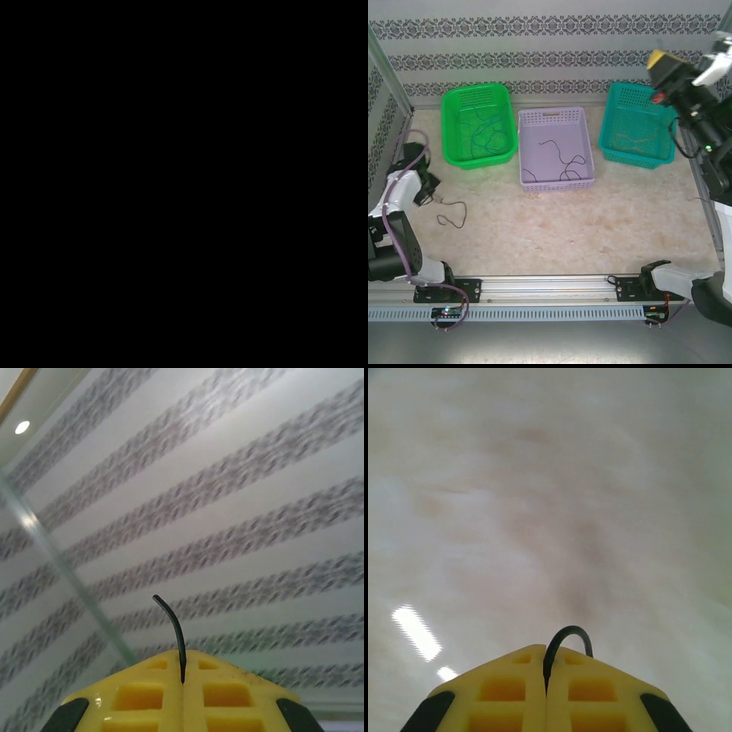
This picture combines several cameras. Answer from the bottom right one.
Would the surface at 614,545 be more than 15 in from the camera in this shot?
no
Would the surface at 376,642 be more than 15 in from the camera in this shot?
no
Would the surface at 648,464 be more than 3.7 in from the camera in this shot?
yes
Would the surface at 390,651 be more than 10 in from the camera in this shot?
no
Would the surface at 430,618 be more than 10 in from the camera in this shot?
no
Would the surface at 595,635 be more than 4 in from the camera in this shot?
yes
